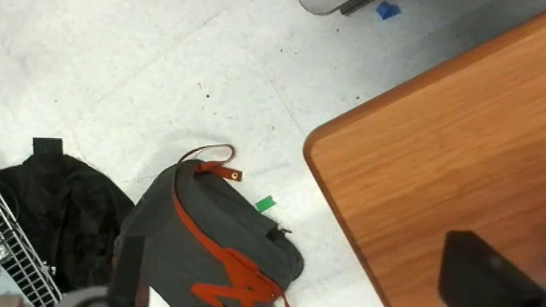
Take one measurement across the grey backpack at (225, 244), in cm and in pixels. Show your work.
True size ≈ 29.0 cm
Opposite edges: (159, 294), (264, 216)
Apparent size = √((264 − 159)² + (294 − 216)²) = 131 px
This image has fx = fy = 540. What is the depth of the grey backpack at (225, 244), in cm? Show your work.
Depth = focal length × true size / apparent size = 540 × 29.0 / 131 = 119.5 cm
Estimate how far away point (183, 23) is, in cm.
115.3
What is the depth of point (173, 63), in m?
1.18
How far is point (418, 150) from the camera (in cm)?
36.2
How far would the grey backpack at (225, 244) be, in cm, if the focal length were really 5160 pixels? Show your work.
Depth = focal length × true size / apparent size = 5160 × 29.0 / 131 = 1142.3 cm
